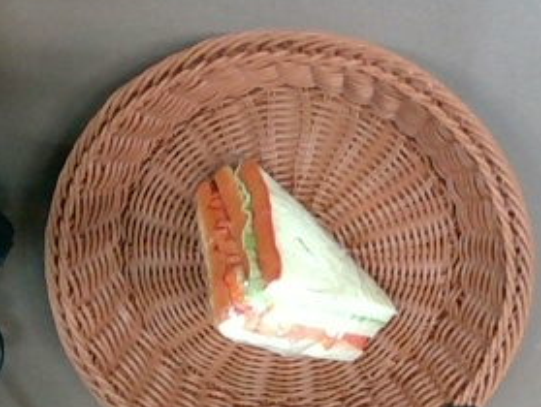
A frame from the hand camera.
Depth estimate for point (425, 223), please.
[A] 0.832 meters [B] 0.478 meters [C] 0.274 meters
B

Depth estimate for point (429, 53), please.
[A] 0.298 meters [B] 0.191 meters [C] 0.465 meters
C

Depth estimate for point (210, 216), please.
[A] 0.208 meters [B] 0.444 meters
B

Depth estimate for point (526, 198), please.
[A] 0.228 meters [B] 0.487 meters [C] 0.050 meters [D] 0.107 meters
B

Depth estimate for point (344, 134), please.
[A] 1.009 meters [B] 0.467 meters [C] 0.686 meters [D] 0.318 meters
B

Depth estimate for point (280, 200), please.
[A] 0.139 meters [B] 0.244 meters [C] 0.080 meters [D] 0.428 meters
D

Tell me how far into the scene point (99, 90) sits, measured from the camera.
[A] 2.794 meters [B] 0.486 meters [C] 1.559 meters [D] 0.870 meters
B

